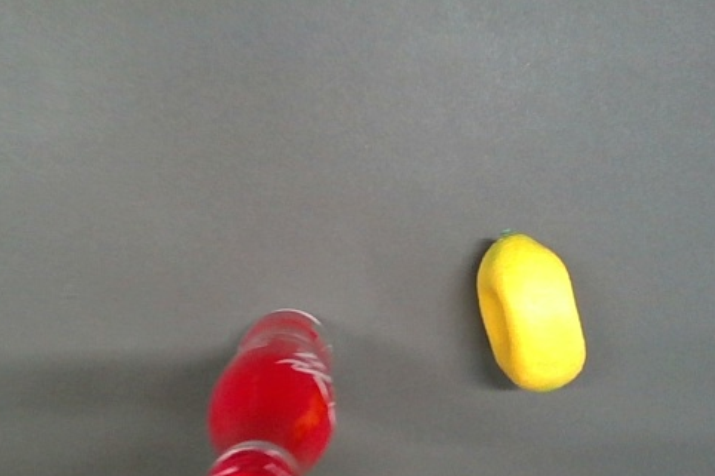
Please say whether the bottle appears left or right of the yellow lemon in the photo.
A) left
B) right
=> A
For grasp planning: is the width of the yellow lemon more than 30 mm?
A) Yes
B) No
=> A
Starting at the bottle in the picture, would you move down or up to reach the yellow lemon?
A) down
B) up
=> B
